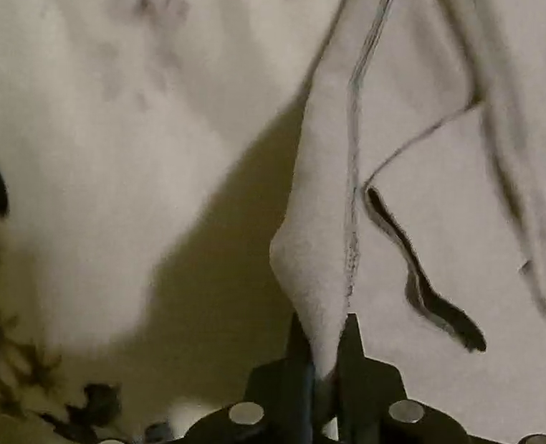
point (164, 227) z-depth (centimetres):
20
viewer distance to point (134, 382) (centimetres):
21
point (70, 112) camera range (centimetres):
19
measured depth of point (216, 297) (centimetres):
21
